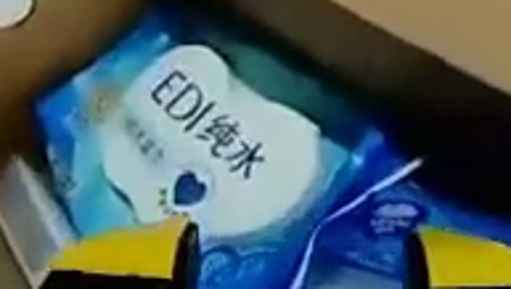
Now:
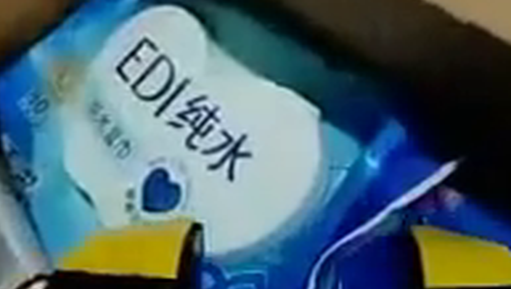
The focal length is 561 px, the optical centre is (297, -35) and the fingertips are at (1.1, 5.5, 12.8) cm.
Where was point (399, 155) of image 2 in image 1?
[378, 155]
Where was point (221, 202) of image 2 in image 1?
[238, 196]
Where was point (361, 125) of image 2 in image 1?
[350, 137]
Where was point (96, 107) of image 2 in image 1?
[132, 124]
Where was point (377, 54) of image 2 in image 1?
[369, 83]
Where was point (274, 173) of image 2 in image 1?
[281, 174]
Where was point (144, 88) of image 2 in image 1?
[175, 109]
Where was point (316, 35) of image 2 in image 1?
[320, 69]
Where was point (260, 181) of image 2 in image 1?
[270, 180]
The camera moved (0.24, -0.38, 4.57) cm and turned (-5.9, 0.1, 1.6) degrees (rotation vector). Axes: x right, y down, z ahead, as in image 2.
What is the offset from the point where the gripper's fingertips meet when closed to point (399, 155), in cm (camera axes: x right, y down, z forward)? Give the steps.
Same point in image 1: (378, 155)
Lens distortion: large, but it has little effect on this depth
With the camera's turn undone = (378, 155) rotated by (5.9, -0.1, -1.6) degrees = (379, 90)
Parallax in y = 90 - 155 = -65 px
Pixels from centre = 90 - (-35) = 125 px
Depth = (focal length × move down - pixels from centre × move ahead) / parallax = (561 × (-0.38) - 125 × 4.57) / (-65) = (-213.18 - 571.25) / (-65) = -784.43 / (-65) = 12.1 cm
Right of the camera ≈ 2.3 cm
Down from the camera ≈ 4.3 cm
Offset = (right, down, depth) - fingertips = (2.3, 4.3, 12.1) - (1.1, 5.5, 12.8) = (1.2, -1.2, -0.7) cm
Between the fingers? maybe
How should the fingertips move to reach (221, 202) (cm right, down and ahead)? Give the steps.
Same point in image 1: (238, 196)
Lens distortion: large, but it has little effect on this depth
With the camera's turn undone = (238, 196) rotated by (5.9, -0.1, -1.6) degrees = (245, 132)
Parallax in y = 132 - 202 = -70 px
Pixels from centre = 132 - (-35) = 167 px
Depth = (focal length × move down - pixels from centre × move ahead) / parallax = (561 × (-0.38) - 167 × 4.57) / (-70) = (-213.18 - 763.19) / (-70) = -976.37 / (-70) = 13.9 cm
Right of the camera ≈ -2.0 cm
Down from the camera ≈ 6.3 cm
Offset = (right, down, depth) - fingertips = (-2.0, 6.3, 13.9) - (1.1, 5.5, 12.8) = (-3.1, 0.8, 1.1) cm
Between the fingers? maybe
